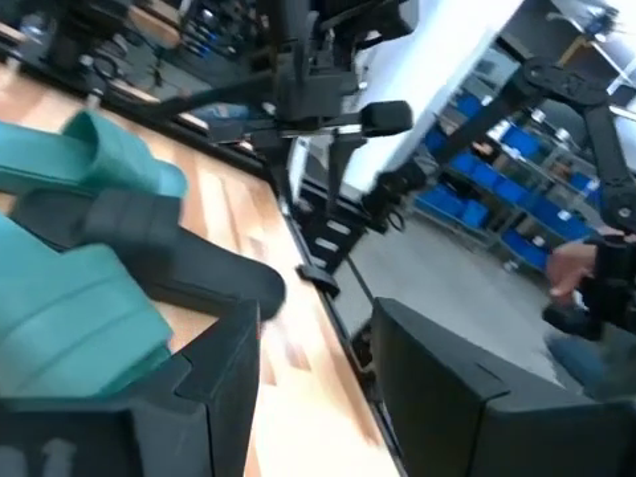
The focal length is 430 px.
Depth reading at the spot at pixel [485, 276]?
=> 465.0 cm
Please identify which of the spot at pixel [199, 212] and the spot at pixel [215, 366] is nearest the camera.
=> The spot at pixel [215, 366]
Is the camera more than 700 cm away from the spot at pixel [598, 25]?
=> No
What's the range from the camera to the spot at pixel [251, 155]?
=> 76.2 cm
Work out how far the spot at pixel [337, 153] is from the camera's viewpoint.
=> 40.2 cm
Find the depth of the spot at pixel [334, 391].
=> 39.0 cm
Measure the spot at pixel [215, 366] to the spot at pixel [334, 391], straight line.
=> 34.4 cm
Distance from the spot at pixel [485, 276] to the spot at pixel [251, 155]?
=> 434.6 cm
